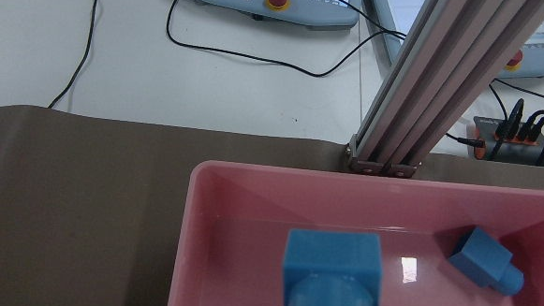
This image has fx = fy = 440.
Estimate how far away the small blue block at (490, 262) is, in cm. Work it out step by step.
Physical span ≈ 4.1 cm
Opposite edges: (475, 282), (504, 247)
Span in the image = sqrt((504 - 475)^2 + (282 - 247)^2) = 45 px
Distance = focal length * physical span / span in the image = 440 * 4.1 / 45 = 40.1 cm
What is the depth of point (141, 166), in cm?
41.8
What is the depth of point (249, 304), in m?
0.36
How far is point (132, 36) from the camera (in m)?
0.63
